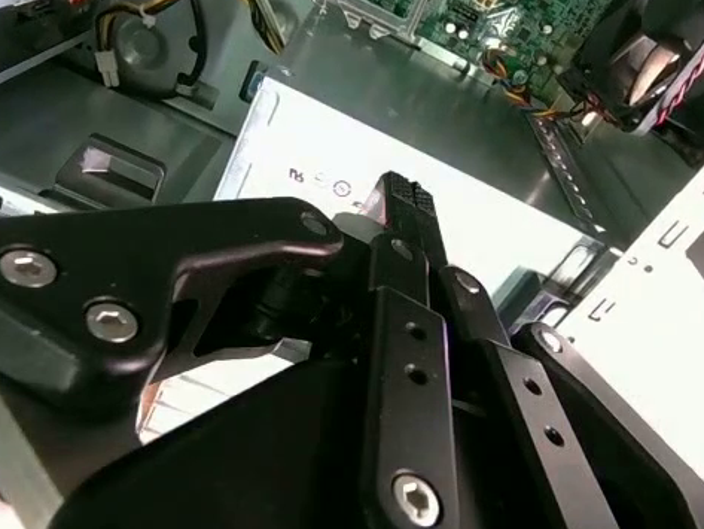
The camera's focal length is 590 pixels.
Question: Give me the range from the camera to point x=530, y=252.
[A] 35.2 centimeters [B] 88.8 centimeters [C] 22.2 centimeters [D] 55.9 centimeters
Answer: [C]

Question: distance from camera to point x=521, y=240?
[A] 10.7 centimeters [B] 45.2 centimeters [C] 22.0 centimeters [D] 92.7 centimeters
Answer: [C]

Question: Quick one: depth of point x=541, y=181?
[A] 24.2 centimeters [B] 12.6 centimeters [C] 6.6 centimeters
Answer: [A]

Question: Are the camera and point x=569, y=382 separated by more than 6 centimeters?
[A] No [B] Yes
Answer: [B]

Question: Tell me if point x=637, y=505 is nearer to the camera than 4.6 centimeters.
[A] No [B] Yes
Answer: [A]

